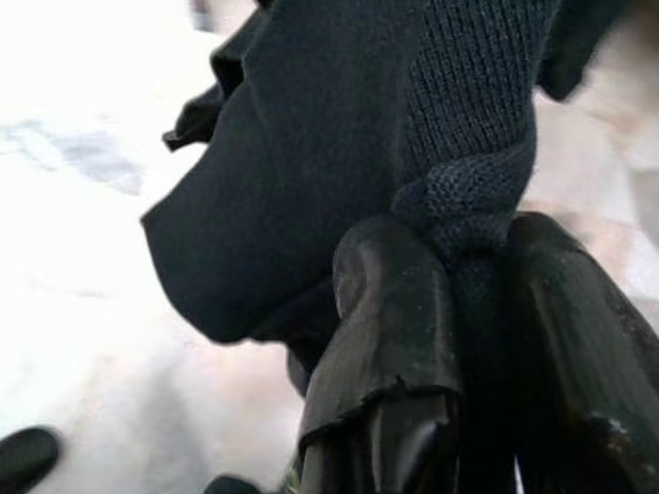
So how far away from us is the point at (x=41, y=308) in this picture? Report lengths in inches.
32.1 in

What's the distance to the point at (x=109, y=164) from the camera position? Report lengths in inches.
36.8 in

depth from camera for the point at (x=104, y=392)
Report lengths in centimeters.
78.0 cm

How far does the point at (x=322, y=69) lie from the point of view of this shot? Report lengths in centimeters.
12.0 cm

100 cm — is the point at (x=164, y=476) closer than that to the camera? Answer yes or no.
Yes

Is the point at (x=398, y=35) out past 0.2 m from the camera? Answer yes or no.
No

